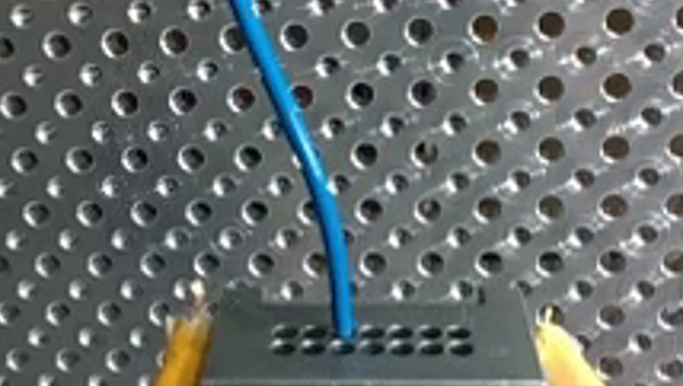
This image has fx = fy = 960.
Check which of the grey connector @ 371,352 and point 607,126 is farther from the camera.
point 607,126

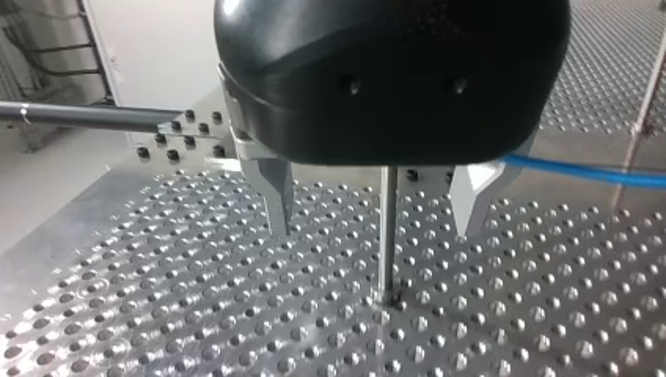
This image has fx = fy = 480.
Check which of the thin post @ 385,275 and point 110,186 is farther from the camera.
point 110,186

